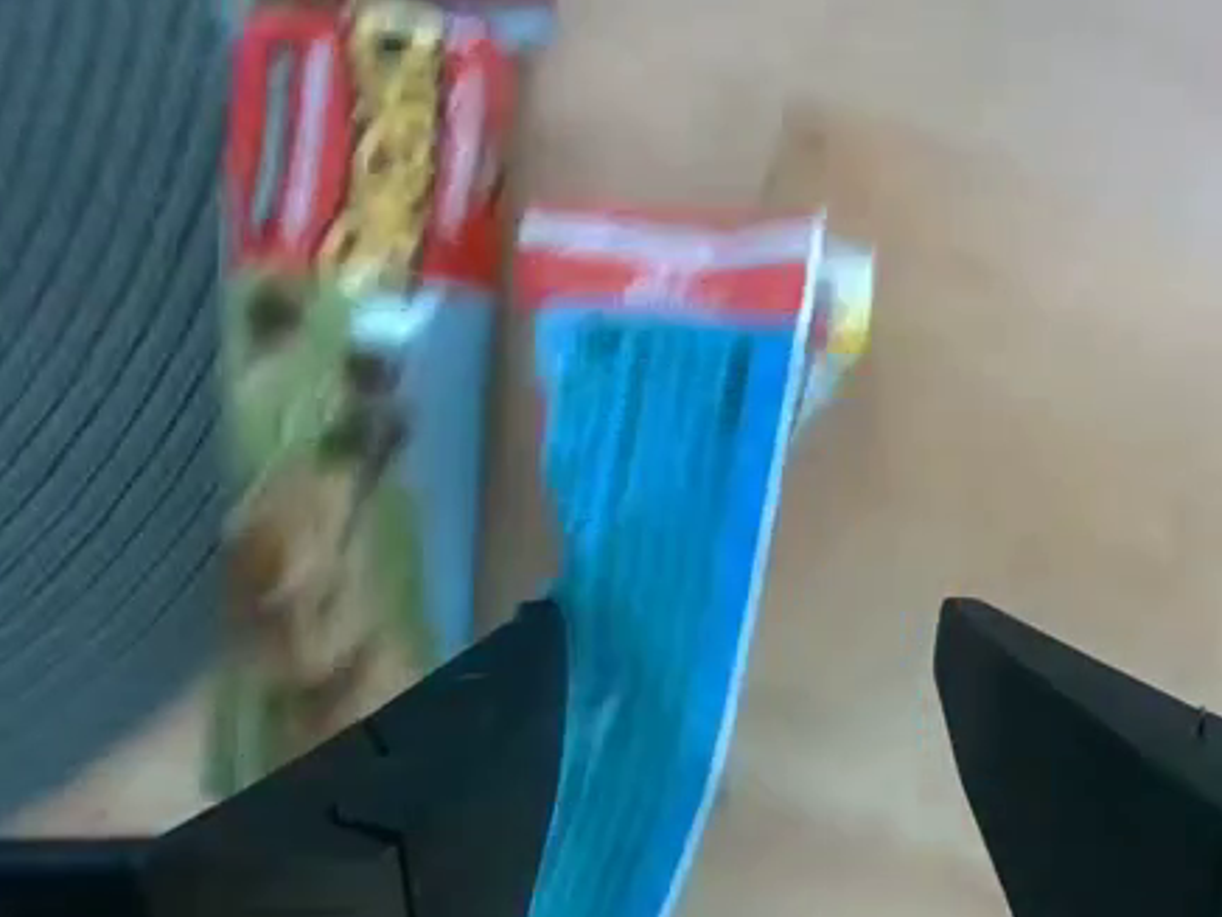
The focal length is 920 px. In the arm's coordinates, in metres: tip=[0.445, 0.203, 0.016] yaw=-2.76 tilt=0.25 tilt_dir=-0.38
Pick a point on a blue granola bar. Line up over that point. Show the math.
Blue granola bar: at (648, 528)
Where the gripper would land: (789, 597)
Gap right in the image ≈ -0.015 m
Gap up in the image ≈ 0.015 m
Image right, in the arm's axes = (cos(yaw), sin(yaw)) = (cos(-2.76), sin(-2.76)) = (-0.928, -0.372)
Image up, in the arm's axes = (-sin(yaw), cos(yaw)) = (0.372, -0.928)
Move = gap right × image right + gap up × image up = -0.015 × (-0.928, -0.372) + 0.015 × (0.372, -0.928) = (0.019, -0.008) m
Target = tip + move = (0.445, 0.203) + (0.019, -0.008) = (0.464, 0.195) m
Distance to move = √(0.019² + (-0.008)²) = 0.021 m
Lined up already (within 0.02 m)? 0.021 ≥ 0.02, so no
